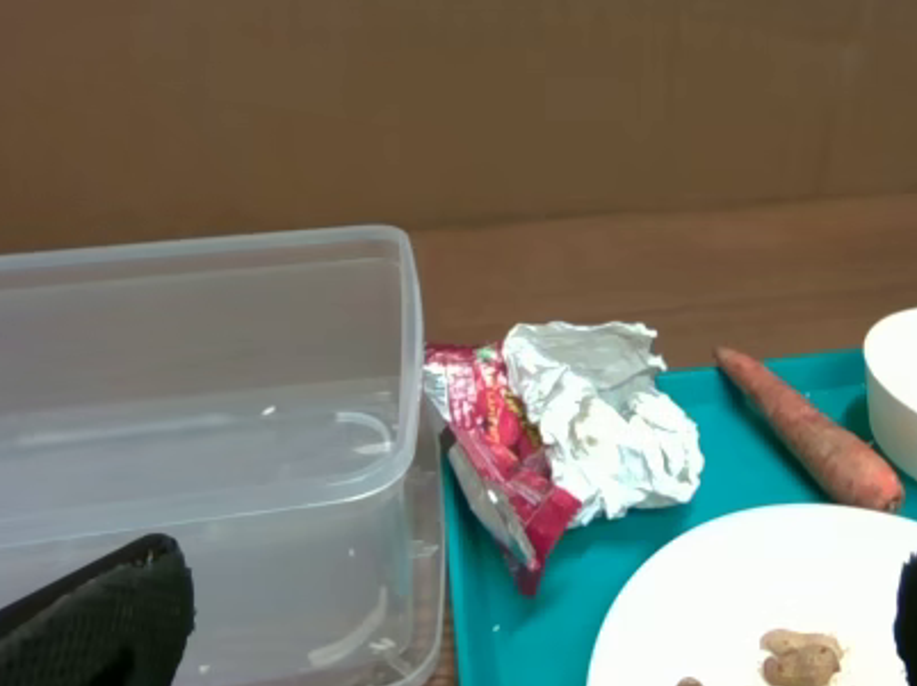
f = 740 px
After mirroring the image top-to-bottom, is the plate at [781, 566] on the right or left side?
right
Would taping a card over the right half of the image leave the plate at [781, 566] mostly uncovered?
no
